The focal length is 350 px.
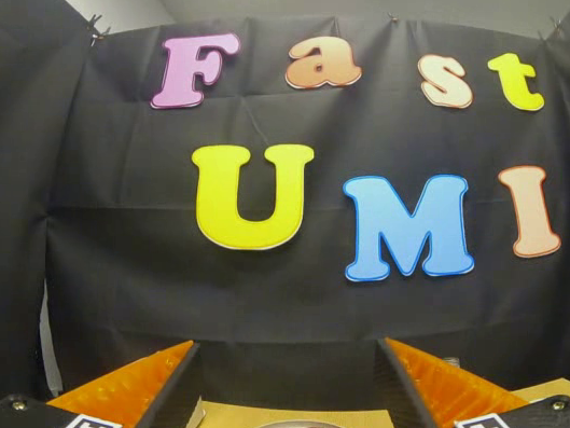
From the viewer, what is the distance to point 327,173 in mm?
831

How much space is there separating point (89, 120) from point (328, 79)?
0.711 m

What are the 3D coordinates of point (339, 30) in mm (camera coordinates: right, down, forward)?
(161, -633, 922)

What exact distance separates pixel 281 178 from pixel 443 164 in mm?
406

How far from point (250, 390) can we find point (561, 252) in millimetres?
902

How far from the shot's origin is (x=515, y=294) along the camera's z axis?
728mm

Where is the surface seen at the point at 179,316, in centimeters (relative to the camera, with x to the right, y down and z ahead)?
(-25.3, 28.0, 78.5)

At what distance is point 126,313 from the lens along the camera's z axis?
2.610 ft

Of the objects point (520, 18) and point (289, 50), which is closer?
point (289, 50)

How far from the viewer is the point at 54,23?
801 millimetres

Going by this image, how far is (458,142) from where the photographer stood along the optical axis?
2.691ft

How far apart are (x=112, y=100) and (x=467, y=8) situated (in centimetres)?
194.0

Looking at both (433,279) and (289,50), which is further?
(289,50)

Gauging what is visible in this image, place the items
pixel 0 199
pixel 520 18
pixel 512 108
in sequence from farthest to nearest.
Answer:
pixel 520 18, pixel 512 108, pixel 0 199

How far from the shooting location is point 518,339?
70.2cm

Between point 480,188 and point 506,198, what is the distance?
3.36 inches

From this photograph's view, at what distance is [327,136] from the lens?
849mm

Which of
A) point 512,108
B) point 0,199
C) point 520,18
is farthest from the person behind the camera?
point 520,18

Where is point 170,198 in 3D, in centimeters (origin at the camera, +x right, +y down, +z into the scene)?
(-28.4, -4.2, 84.3)

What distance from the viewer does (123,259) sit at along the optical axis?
823mm

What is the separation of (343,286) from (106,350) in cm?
64.6

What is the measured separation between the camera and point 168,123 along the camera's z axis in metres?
0.890

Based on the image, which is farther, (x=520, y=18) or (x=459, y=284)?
(x=520, y=18)
